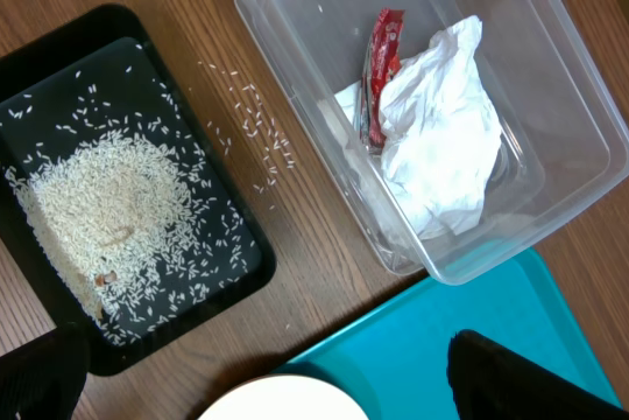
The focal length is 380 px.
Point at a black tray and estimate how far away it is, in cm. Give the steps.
Location: (32, 71)
Edges: (20, 49), (187, 331)
Span in the image = sqrt((187 - 20)^2 + (331 - 49)^2) = 328 px
True span ≈ 28.7 cm
Distance from the camera = focal length * true span / span in the image = 380 * 28.7 / 328 = 33.2 cm
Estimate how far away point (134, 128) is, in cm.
34.6
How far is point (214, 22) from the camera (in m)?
0.353
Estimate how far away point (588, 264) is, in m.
0.395
